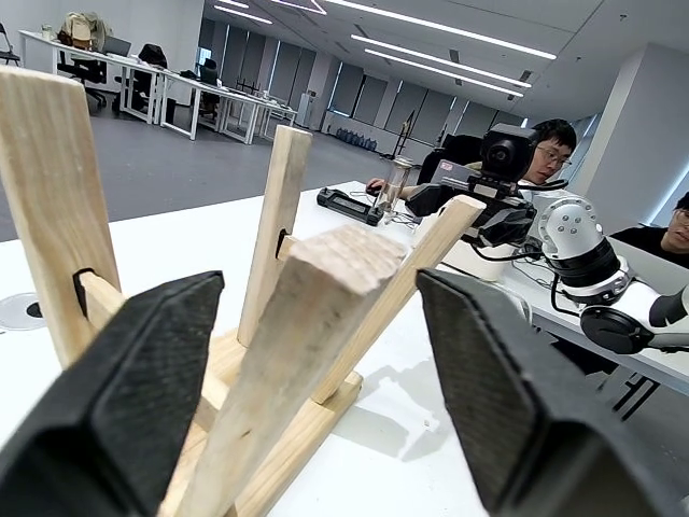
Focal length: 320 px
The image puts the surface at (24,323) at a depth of 301 mm.
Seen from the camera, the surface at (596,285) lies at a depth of 405 mm.
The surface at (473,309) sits 72 mm from the camera.
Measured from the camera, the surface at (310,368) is 105 mm away.
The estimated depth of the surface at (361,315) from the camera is 89 mm.
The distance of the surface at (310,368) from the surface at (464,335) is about 51 mm.
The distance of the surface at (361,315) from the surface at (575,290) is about 446 mm.
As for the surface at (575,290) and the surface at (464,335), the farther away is the surface at (575,290).
